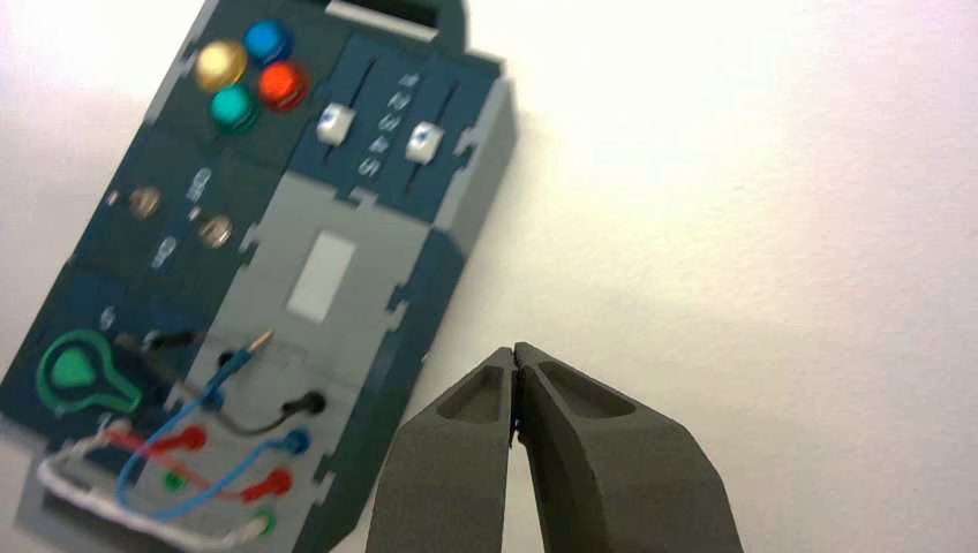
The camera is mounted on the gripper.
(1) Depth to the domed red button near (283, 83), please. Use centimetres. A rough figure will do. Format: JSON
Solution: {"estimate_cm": 29}
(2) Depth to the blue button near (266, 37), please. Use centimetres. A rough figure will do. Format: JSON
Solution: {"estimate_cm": 30}
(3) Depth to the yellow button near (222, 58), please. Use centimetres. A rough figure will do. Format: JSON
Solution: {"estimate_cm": 30}
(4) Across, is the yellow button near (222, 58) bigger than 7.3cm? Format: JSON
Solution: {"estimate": false}
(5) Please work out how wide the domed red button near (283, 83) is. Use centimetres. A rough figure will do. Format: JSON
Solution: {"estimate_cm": 3}
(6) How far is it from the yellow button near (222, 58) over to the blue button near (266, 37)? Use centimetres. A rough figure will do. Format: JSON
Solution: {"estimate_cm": 3}
